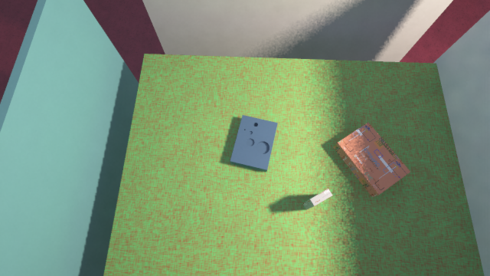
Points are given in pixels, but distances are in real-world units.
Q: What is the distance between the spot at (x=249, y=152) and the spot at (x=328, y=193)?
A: 10 inches
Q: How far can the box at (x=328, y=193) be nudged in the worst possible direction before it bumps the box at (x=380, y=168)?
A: 5 inches
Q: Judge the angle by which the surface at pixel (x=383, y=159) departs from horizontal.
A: 0°
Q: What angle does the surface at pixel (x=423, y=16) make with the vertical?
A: 0°
